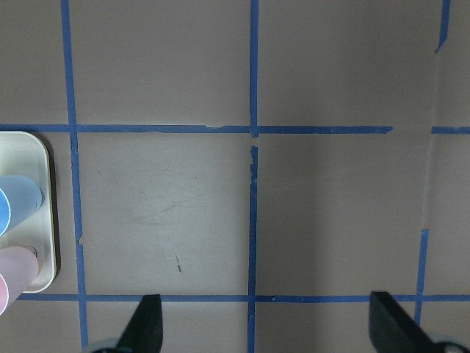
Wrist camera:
Printing this photo line by line beginning at the top, would the pink cup @ (15,268) start printing earlier than the pale blue cup @ (21,198)?
no
For 'the gripper does not have the pale blue cup @ (21,198) on its ___ side' to be inaccurate in the camera view, which word goes in the blank, right or left?
left
